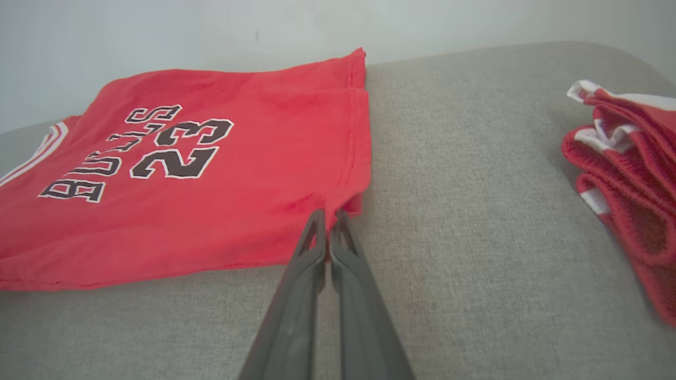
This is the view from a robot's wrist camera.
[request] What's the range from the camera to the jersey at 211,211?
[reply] 19.3cm
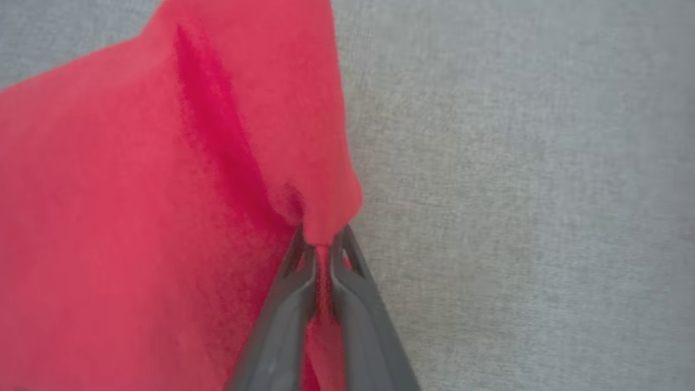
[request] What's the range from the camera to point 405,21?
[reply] 16.6cm
